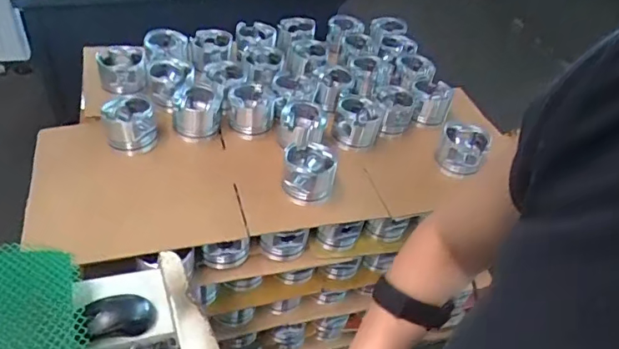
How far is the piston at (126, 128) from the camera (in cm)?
112.1
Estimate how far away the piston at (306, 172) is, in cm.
108.4
